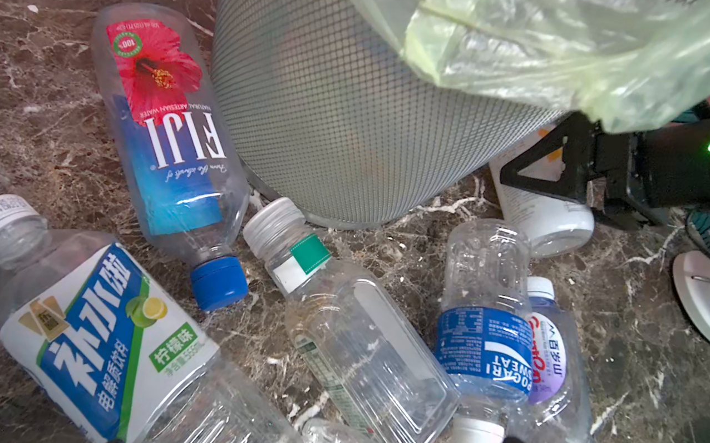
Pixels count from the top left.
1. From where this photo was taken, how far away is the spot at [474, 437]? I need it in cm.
24.4
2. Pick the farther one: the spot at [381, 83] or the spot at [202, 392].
spot at [381, 83]
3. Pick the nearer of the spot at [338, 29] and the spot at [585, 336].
spot at [338, 29]
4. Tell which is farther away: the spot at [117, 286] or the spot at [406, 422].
spot at [406, 422]
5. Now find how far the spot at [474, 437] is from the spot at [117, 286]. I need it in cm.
22.8
